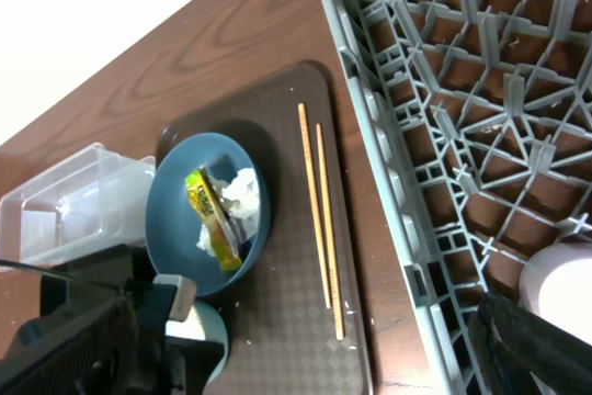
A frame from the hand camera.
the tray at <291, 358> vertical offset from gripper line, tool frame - 26.0cm down
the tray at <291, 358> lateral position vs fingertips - 1.0cm to the left
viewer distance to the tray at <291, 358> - 39.8cm
